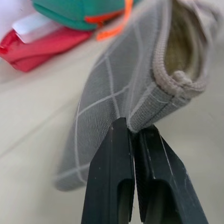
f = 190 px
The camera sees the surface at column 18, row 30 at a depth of 0.369 metres.
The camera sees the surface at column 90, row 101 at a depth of 0.143 metres.
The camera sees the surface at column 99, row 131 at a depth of 0.119 metres.
